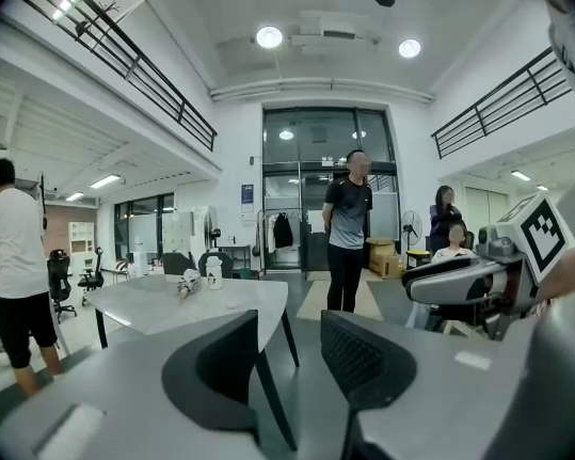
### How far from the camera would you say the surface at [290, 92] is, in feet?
11.7

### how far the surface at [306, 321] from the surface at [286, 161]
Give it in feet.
11.6

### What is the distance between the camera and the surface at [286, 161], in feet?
12.7

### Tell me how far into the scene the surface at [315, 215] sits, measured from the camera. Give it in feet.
12.5

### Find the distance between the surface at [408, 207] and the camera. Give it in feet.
10.8

